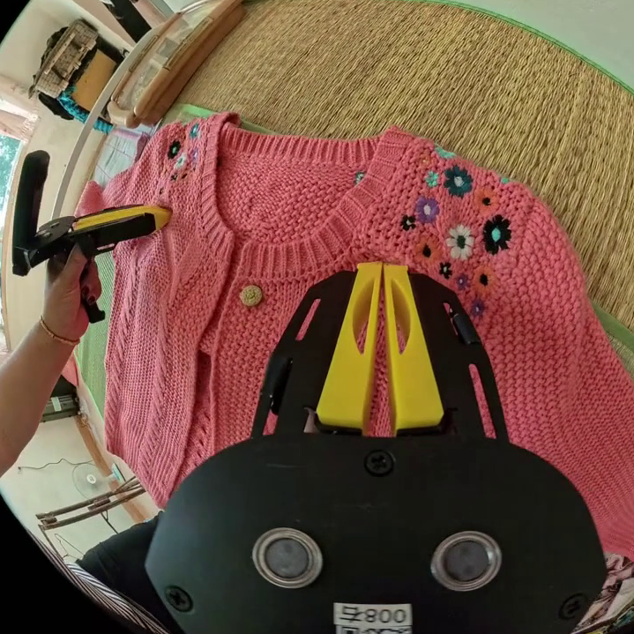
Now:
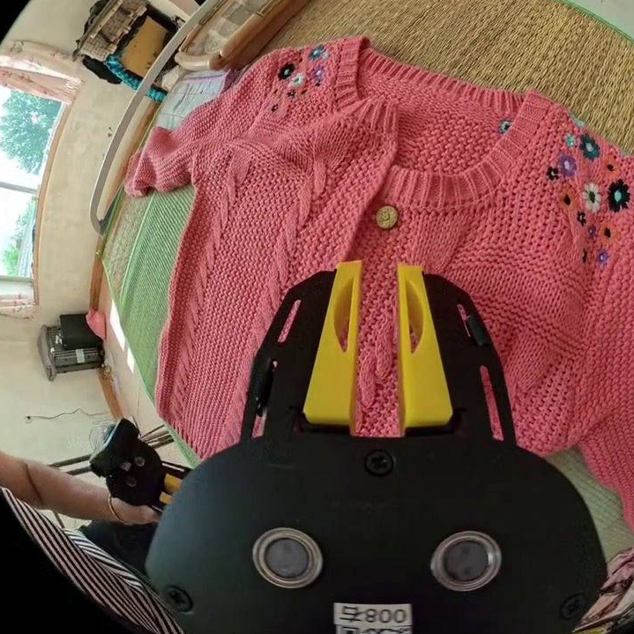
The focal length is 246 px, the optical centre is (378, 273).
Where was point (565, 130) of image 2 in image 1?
[427, 167]
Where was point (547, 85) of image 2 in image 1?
[423, 111]
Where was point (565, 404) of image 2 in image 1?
hidden
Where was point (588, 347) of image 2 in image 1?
hidden
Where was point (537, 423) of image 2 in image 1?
hidden
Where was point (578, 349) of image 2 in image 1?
hidden
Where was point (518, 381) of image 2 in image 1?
hidden
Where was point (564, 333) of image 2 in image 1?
hidden
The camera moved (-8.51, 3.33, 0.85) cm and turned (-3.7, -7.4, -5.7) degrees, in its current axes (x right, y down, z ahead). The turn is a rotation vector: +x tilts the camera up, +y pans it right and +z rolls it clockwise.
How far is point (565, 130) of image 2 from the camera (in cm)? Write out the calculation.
In image 1: (427, 167)
Lens distortion: too large to triangulate
Estimated depth ≈ 14.3 cm
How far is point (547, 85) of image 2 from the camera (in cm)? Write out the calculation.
In image 1: (423, 111)
Lens distortion: too large to triangulate
Estimated depth ≈ 16.2 cm
